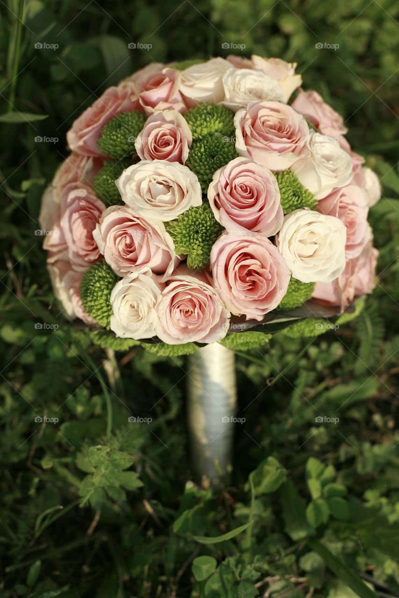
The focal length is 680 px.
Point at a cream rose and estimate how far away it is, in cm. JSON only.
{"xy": [159, 189], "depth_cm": 41.0}
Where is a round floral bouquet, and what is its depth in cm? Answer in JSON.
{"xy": [208, 204], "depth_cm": 42.6}
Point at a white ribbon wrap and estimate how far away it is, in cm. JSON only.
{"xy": [211, 409], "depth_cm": 52.3}
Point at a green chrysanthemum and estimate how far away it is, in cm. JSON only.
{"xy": [98, 292], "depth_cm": 43.8}
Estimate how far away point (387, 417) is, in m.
0.62
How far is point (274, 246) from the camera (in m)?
0.41
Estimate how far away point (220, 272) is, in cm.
40.4
